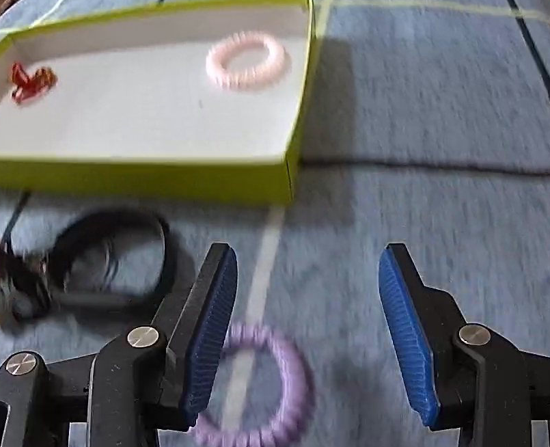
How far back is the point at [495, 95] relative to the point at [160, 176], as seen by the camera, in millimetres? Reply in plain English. Along the optical axis, the point at [495, 95] is offset behind the point at [160, 176] by 29 mm.
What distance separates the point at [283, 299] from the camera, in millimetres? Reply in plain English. The point at [283, 299] is at a depth of 173 mm.
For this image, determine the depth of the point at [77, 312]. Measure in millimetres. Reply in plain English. Relative to the camera, the point at [77, 312] sits at a depth of 169 mm.
